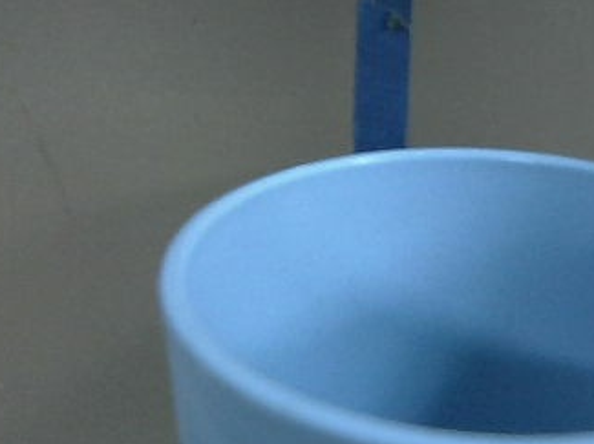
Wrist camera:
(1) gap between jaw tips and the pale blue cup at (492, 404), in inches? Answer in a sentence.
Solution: The Euclidean distance from the gripper fingertips to the pale blue cup at (492, 404) is 0.4 in.
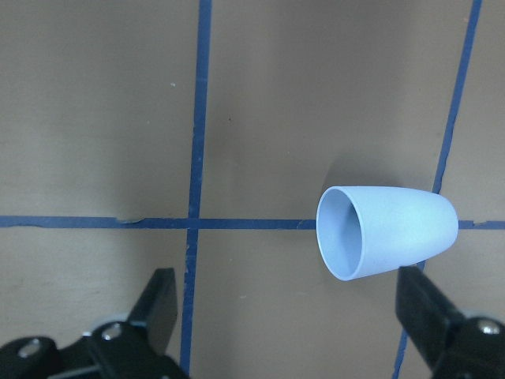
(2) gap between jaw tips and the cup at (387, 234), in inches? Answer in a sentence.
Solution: The Euclidean distance from the gripper fingertips to the cup at (387, 234) is 6.1 in.
